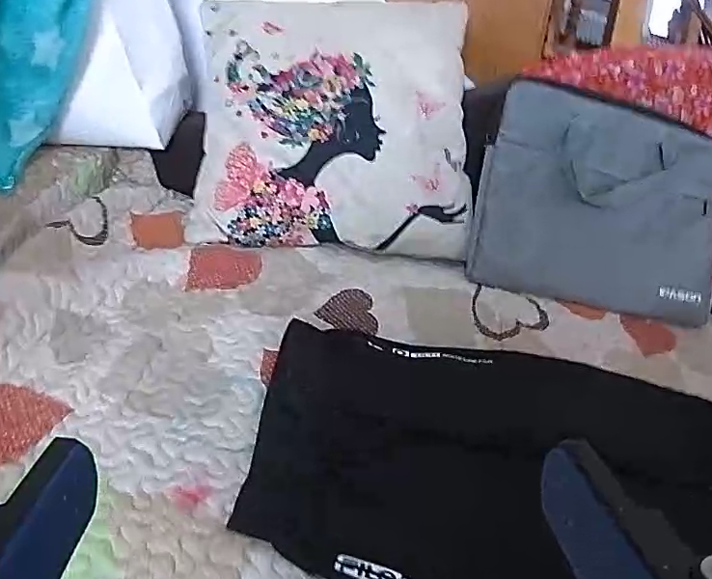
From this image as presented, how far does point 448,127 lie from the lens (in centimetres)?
74.7

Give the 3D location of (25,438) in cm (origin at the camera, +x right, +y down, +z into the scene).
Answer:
(-26.0, 12.0, 40.8)

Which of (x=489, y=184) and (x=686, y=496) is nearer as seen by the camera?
(x=686, y=496)

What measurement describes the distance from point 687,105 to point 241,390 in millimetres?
716

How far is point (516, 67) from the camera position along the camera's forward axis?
2.866ft

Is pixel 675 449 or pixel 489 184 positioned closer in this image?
pixel 675 449

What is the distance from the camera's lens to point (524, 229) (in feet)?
2.457

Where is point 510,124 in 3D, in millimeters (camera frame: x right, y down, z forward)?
(202, -212, 729)

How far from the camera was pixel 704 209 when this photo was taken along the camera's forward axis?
0.757m

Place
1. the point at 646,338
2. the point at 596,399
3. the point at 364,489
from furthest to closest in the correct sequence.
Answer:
the point at 646,338 > the point at 596,399 > the point at 364,489

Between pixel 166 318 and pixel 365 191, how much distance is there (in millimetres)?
289

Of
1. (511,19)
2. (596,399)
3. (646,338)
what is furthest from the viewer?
(511,19)

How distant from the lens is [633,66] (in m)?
0.727

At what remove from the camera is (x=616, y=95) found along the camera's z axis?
2.434 ft

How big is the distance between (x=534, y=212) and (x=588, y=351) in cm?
19.5

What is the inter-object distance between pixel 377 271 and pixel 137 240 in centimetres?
29.9

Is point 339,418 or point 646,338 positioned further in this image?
point 646,338

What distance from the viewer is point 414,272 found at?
0.759m

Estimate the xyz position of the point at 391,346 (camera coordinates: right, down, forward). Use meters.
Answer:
(0.037, 0.060, 0.623)

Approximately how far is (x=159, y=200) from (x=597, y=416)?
0.607 metres

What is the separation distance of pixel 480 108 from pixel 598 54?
0.202m

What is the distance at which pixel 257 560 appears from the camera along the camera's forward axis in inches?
14.89

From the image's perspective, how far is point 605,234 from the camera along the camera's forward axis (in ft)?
2.469
